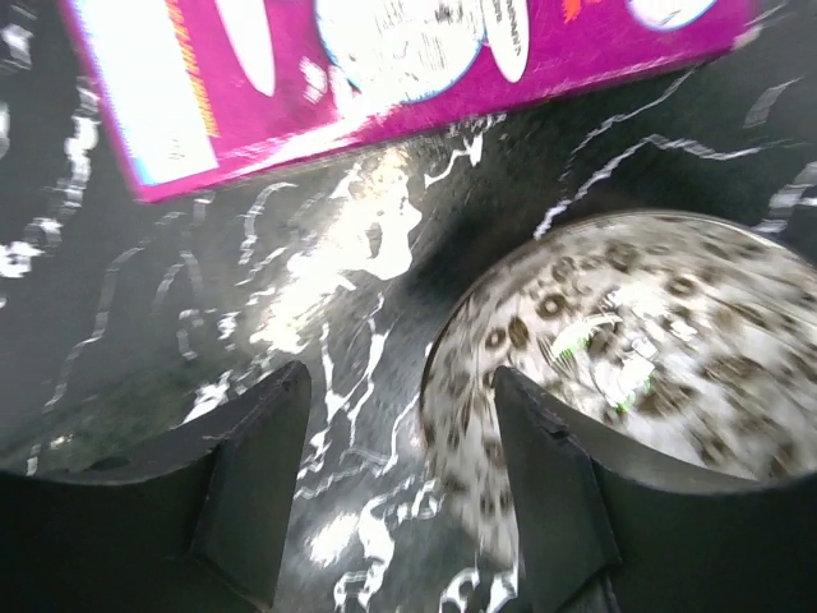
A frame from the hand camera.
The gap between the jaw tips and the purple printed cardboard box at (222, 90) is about 10.9 centimetres.
